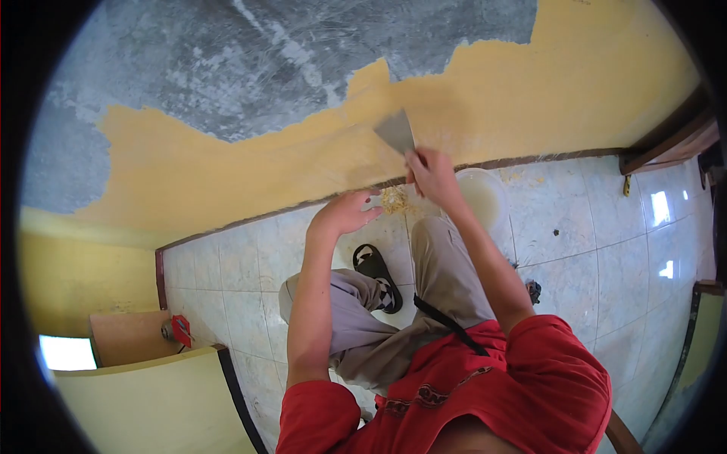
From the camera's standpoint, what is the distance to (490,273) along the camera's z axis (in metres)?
0.356

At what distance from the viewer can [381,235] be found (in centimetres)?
92.5

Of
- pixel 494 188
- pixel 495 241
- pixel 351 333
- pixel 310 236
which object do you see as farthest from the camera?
pixel 495 241

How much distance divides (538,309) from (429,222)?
1.921ft

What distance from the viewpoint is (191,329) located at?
4.854 feet

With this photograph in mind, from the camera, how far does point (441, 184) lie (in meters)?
0.367

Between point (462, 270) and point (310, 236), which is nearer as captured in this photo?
point (310, 236)

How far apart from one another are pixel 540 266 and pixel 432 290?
509 mm

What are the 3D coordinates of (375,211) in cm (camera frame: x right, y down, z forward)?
(-0.2, -3.2, 43.4)

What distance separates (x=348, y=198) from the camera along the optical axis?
41.1cm

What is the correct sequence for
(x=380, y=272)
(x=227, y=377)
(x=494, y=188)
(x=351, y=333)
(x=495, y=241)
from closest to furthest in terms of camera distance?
(x=351, y=333) → (x=494, y=188) → (x=495, y=241) → (x=380, y=272) → (x=227, y=377)

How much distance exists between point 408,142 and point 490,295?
1.038ft

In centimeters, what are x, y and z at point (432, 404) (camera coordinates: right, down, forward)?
(7.6, 24.1, 24.5)

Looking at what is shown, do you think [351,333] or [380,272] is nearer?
[351,333]

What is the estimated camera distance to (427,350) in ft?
1.529

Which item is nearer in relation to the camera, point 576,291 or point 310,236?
point 310,236

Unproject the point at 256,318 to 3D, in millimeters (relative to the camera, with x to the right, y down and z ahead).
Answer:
(-696, 517, 1142)

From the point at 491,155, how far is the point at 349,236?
633 mm

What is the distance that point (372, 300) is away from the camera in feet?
2.199

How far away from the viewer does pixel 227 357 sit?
3.982 feet

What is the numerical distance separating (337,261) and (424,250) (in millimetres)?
475

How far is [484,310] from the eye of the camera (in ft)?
1.563

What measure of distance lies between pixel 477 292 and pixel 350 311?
0.957 feet
